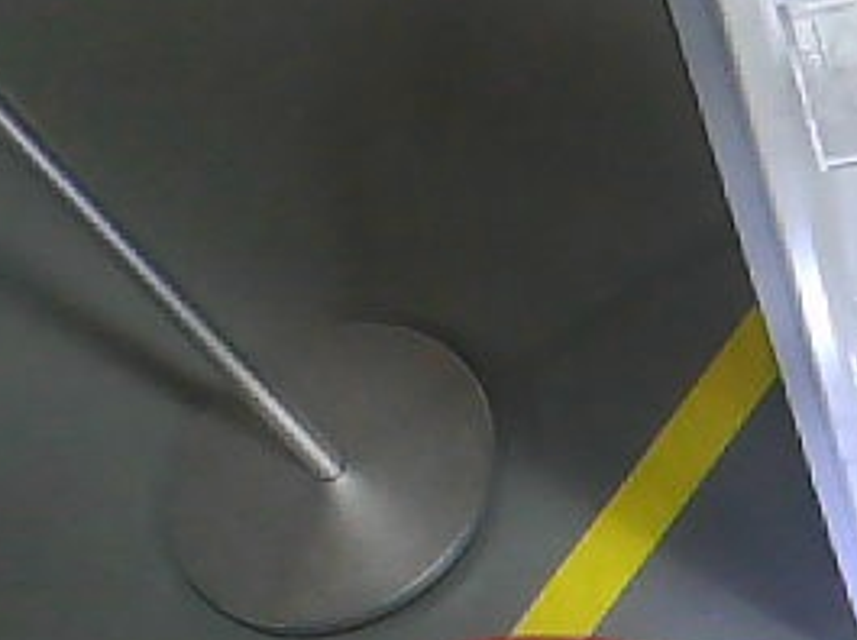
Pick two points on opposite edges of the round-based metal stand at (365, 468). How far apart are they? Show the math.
True span ≈ 26.9 cm
Endpoints: (189, 576), (484, 396)
Span in the image = √((484 − 189)² + (576 − 396)²) = 346 px
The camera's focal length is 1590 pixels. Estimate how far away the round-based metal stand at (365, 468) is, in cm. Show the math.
Distance = focal length × true span ÷ span in the image = 1590 × 26.9 ÷ 346 = 123.6 cm
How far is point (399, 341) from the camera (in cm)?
131.6
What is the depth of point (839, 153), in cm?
49.2
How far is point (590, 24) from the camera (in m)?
1.495
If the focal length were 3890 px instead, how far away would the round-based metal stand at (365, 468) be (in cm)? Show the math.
Distance = focal length × true span ÷ span in the image = 3890 × 26.9 ÷ 346 = 302.4 cm
